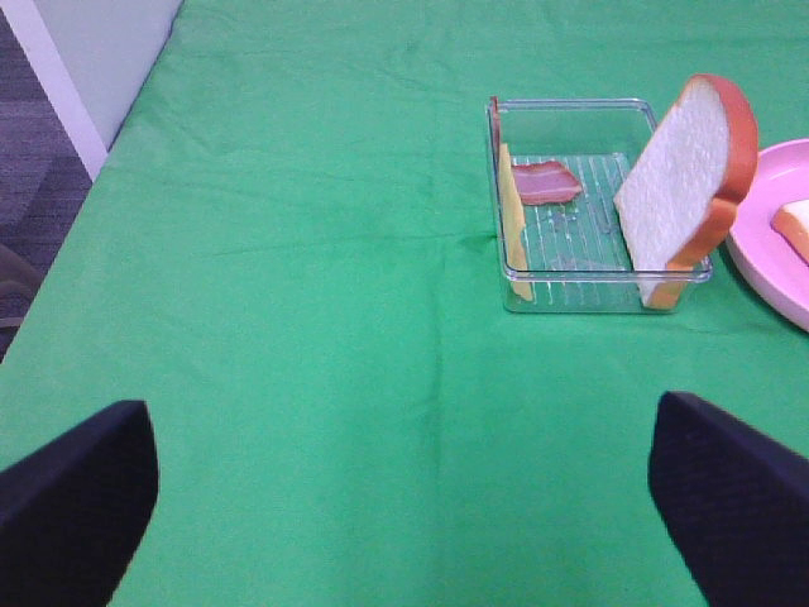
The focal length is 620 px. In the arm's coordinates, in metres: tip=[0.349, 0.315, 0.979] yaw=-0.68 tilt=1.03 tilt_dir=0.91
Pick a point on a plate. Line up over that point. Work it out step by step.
Plate: at (765, 258)
Spot straight below the gripper: below the picture
Gap right in the picture ≈ 0.263 m
Gap up in the picture ≈ 0.243 m
Picture right, in the arm's axes = (cos(yaw), sin(yaw)) = (cos(-0.68), sin(-0.68)) = (0.778, -0.629)
Picture up, in the arm's axes = (-sin(yaw), cos(yaw)) = (0.629, 0.778)
Move = gap right * picture right + gap up * picture up = 0.263 * (0.778, -0.629) + 0.243 * (0.629, 0.778) = (0.357, 0.024) m
Goal = tip + move = (0.349, 0.315) + (0.357, 0.024) = (0.706, 0.339) m
Distance to move = sqrt(0.357^2 + 0.024^2) = 0.358 m
Lined up to begin with (within 0.02 m)? 0.358 >= 0.02, so no
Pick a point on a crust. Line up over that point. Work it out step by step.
Crust: at (742, 129)
Spot straight below the gripper: below the picture
Gap right in the picture ≈ 0.194 m
Gap up in the picture ≈ 0.238 m
Picture right, in the arm's axes = (cos(yaw), sin(yaw)) = (cos(-0.68), sin(-0.68)) = (0.778, -0.629)
Picture up, in the arm's axes = (-sin(yaw), cos(yaw)) = (0.629, 0.778)
Move = gap right * picture right + gap up * picture up = 0.194 * (0.778, -0.629) + 0.238 * (0.629, 0.778) = (0.301, 0.063) m
Goal = tip + move = (0.349, 0.315) + (0.301, 0.063) = (0.650, 0.378) m
Distance to move = sqrt(0.301^2 + 0.063^2) = 0.308 m
Lined up to begin with (within 0.02 m)? 0.308 >= 0.02, so no
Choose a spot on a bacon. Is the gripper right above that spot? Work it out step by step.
Bacon: at (544, 182)
Spot straight below the gripper: below the picture
Gap right in the picture ≈ 0.116 m
Gap up in the picture ≈ 0.330 m
Picture right, in the arm's axes = (cos(yaw), sin(yaw)) = (cos(-0.68), sin(-0.68)) = (0.778, -0.629)
Picture up, in the arm's axes = (-sin(yaw), cos(yaw)) = (0.629, 0.778)
Move = gap right * picture right + gap up * picture up = 0.116 * (0.778, -0.629) + 0.330 * (0.629, 0.778) = (0.298, 0.184) m
Goal = tip + move = (0.349, 0.315) + (0.298, 0.184) = (0.647, 0.499) m
Distance to move = sqrt(0.298^2 + 0.184^2) = 0.350 m
Lined up (within 0.02 m)? 0.350 >= 0.02, so no
